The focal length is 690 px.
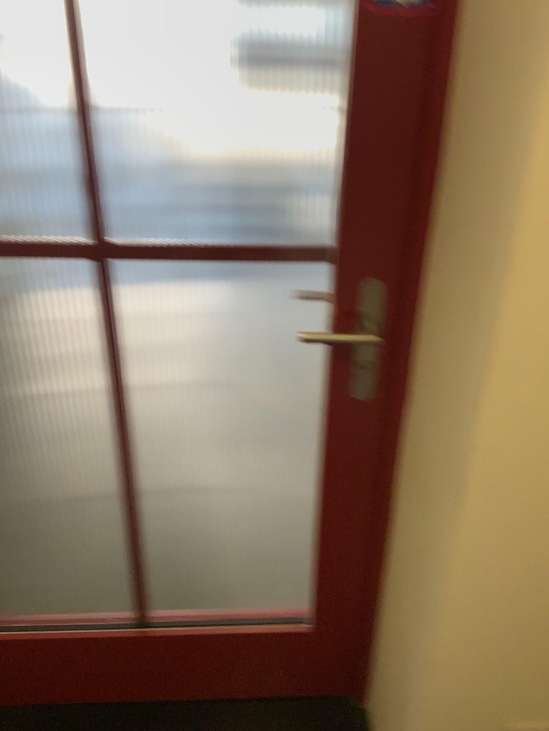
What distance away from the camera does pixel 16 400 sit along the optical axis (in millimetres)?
2718

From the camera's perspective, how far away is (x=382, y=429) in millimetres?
1249

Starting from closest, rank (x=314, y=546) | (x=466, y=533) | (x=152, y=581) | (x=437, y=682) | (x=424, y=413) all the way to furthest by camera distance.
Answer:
(x=466, y=533)
(x=424, y=413)
(x=437, y=682)
(x=314, y=546)
(x=152, y=581)

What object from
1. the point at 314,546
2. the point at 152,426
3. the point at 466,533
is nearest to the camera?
the point at 466,533

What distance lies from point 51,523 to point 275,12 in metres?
1.67

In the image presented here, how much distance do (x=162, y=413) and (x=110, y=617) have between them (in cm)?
123

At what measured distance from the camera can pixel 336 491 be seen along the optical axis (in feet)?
4.37

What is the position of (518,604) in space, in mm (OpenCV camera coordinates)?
(366, 359, 1018)

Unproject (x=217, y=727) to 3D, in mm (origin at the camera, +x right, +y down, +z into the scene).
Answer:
(-131, 828, 1559)

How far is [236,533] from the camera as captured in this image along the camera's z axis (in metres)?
2.12

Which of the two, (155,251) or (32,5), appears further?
(155,251)

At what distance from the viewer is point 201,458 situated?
8.00 ft

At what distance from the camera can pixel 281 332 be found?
3.26 m

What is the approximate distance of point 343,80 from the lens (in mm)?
982

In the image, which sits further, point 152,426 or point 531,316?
point 152,426

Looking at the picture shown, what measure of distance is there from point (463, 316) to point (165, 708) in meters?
1.25

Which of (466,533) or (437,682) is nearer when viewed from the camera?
(466,533)

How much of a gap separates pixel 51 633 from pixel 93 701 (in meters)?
0.23

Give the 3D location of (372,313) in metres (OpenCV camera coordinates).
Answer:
(0.16, -0.08, 1.11)

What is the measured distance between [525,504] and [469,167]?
17.6 inches

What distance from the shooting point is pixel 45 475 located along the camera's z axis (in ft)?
7.67

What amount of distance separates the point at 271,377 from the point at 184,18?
6.71 ft

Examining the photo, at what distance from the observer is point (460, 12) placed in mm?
848
